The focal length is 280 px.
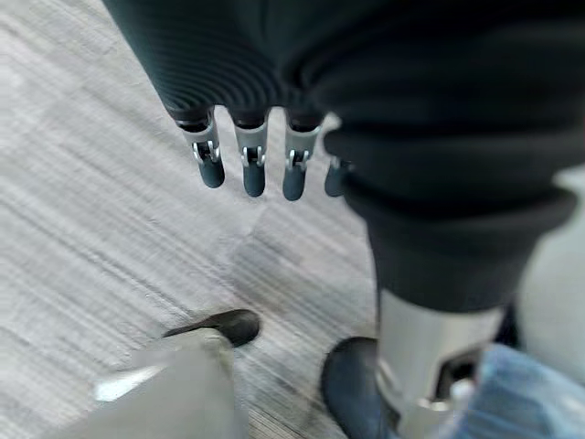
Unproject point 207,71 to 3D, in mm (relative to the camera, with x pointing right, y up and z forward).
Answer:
(-25, 44, 78)

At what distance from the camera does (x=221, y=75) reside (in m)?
0.078

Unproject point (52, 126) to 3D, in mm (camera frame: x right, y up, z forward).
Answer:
(-423, 188, 490)

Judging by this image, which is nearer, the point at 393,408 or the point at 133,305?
the point at 393,408

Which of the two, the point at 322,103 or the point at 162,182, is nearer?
the point at 322,103

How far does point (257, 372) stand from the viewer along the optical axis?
1.618ft

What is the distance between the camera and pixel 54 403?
44.2 cm

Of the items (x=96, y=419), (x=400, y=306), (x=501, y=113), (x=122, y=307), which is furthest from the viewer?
(x=122, y=307)

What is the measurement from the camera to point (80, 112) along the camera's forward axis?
500 mm

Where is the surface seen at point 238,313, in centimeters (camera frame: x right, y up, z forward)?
(-10.5, -13.2, 49.2)

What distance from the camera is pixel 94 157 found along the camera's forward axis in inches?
19.53

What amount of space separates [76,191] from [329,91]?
1.885 ft

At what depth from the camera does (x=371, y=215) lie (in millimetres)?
63

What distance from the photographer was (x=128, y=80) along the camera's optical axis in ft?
1.706

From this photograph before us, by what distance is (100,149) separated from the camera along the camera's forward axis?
0.499m

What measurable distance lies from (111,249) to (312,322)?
36.7cm

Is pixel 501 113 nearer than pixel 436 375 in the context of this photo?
Yes

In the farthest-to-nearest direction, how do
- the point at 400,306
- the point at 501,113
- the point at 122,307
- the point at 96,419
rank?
1. the point at 122,307
2. the point at 96,419
3. the point at 400,306
4. the point at 501,113

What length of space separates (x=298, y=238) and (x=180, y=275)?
21.7cm

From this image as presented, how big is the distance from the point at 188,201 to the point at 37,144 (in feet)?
0.873

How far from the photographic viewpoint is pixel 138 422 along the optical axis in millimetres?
162

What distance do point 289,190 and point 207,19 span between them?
0.136 m

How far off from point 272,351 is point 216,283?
156 millimetres
